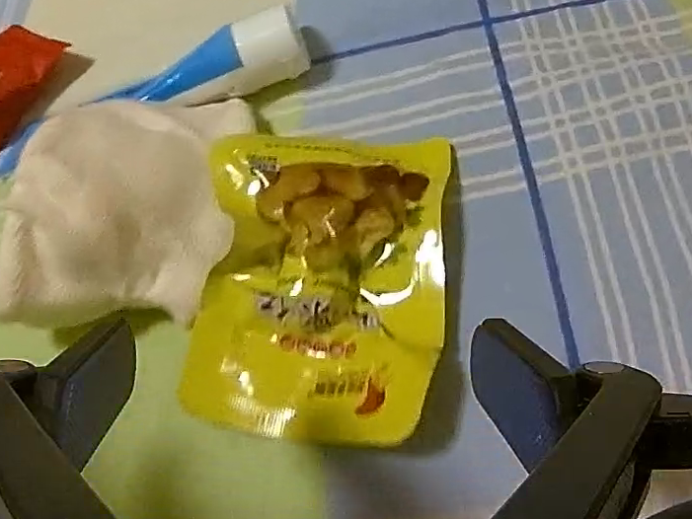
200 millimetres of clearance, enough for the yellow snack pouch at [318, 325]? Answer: yes
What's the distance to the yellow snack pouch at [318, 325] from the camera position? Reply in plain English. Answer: The yellow snack pouch at [318, 325] has a depth from the camera of 218 millimetres.
